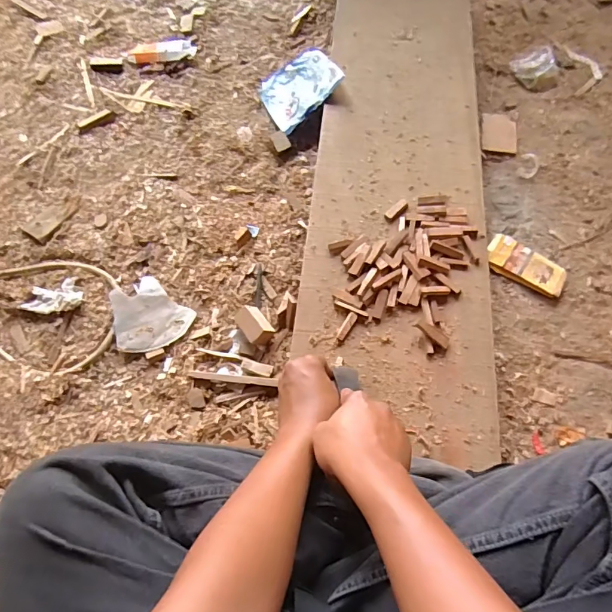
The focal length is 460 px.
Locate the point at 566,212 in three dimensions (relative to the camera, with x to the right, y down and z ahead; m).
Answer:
(0.438, -0.157, 0.777)

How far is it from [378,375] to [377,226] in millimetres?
240

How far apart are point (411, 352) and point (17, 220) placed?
71.0 cm

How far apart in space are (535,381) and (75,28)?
3.831 feet

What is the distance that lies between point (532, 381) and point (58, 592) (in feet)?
1.968

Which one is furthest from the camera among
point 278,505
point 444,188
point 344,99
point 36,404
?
point 344,99

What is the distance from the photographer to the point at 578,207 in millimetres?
781

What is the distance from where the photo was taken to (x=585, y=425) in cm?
62.7

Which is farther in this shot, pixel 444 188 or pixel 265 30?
pixel 265 30

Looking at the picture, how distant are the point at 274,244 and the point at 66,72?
62.9cm

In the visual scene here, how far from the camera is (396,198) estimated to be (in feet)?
2.457

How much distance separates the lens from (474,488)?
41.3 centimetres

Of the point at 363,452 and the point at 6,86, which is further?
the point at 6,86

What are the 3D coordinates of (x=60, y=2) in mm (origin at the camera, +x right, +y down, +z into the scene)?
(-576, -712, 1085)

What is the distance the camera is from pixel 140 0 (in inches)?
43.50

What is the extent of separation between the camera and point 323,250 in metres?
0.711

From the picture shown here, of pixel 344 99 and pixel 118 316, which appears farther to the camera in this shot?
pixel 344 99

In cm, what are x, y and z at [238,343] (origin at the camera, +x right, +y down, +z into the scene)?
(-10.4, 5.8, 70.8)

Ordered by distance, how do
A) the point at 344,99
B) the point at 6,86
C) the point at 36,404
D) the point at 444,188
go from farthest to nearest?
the point at 6,86
the point at 344,99
the point at 444,188
the point at 36,404

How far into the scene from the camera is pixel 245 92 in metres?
0.950

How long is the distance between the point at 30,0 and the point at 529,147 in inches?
45.45

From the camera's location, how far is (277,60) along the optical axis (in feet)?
3.232

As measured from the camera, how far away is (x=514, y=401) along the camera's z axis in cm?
64.2
